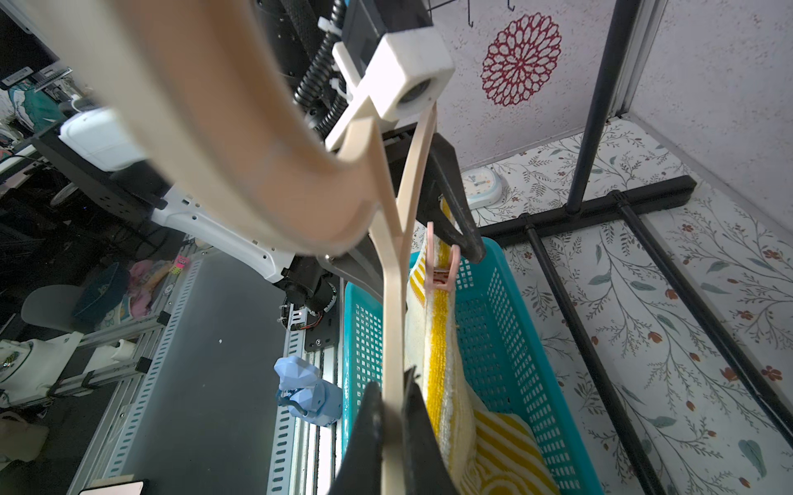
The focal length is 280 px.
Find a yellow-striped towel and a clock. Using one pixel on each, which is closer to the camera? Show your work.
Yellow-striped towel: at (497, 454), depth ≈ 33.6 cm
Clock: at (480, 179), depth ≈ 63.8 cm
Depths: 33.6 < 63.8
Answer: yellow-striped towel
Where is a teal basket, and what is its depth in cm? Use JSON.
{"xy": [510, 377], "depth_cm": 41.5}
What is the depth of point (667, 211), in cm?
49.3
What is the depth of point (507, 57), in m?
0.591
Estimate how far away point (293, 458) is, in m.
0.453
